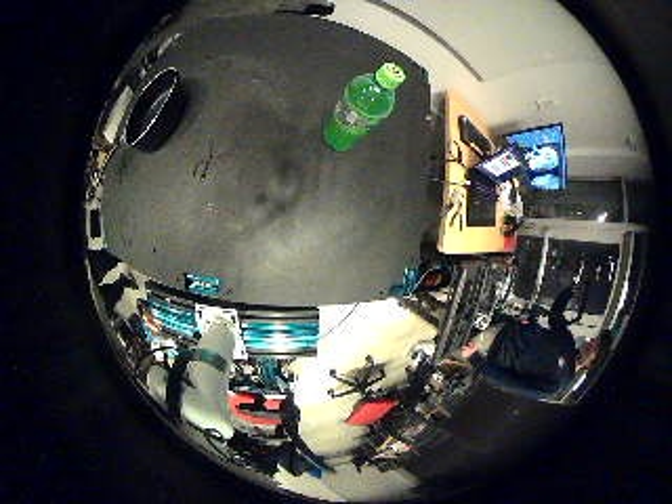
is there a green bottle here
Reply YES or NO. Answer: YES
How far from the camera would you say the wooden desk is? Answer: Maybe 0.653 m.
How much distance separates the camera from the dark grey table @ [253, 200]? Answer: I'd say 0.273 m.
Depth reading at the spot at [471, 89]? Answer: Somewhere near 0.554 m.
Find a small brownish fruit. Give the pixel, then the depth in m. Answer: I don't see the small brownish fruit anywhere in the frame.
